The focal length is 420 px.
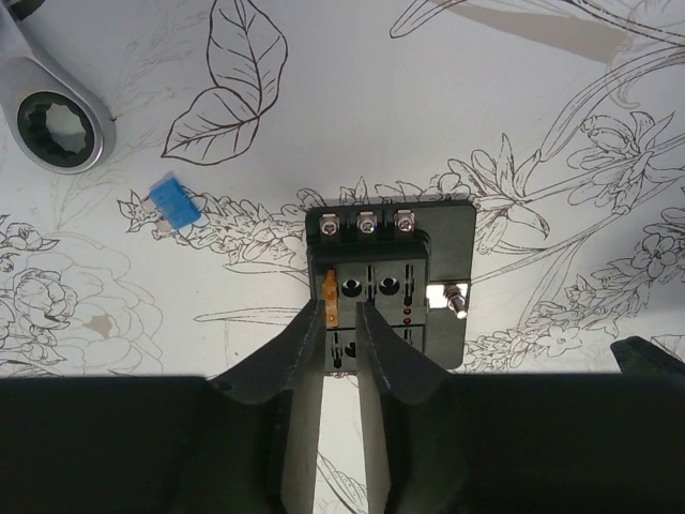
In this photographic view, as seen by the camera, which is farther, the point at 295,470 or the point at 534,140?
the point at 534,140

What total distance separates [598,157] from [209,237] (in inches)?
6.46

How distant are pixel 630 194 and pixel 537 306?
62mm

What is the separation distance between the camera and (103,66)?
15.0 centimetres

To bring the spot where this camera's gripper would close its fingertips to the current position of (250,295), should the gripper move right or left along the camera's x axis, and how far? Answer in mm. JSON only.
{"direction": "left", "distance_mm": 36}

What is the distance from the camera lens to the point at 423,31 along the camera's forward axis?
14.7 cm

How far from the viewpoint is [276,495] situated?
0.061 meters

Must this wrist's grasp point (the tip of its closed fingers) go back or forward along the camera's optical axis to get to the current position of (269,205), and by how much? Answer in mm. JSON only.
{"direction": "forward", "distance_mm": 24}

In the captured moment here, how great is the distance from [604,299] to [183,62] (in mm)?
208

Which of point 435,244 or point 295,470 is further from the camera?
point 435,244

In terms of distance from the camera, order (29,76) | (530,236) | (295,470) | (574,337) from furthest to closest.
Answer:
1. (574,337)
2. (530,236)
3. (29,76)
4. (295,470)

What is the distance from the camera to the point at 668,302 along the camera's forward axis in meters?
0.199

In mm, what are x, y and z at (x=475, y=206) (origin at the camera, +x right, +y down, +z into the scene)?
(56, -22, 176)

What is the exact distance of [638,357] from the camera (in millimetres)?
155

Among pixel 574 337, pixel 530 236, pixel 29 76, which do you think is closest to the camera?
pixel 29 76

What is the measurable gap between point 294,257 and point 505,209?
0.092 meters

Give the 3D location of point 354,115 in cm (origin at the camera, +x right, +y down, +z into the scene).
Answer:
(0.4, -5.4, 15.9)

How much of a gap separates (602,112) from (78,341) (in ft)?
0.824

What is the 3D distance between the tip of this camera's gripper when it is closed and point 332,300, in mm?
16

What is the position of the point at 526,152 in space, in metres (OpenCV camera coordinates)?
(0.073, -0.042, 0.166)

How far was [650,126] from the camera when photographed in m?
0.163

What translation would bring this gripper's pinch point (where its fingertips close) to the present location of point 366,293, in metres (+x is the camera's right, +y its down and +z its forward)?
(0.016, -0.004, 0.019)

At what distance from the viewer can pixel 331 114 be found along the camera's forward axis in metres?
0.159

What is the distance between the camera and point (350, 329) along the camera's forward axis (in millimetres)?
177

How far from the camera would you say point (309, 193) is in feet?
0.564

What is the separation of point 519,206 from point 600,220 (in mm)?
38

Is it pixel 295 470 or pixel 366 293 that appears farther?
pixel 366 293
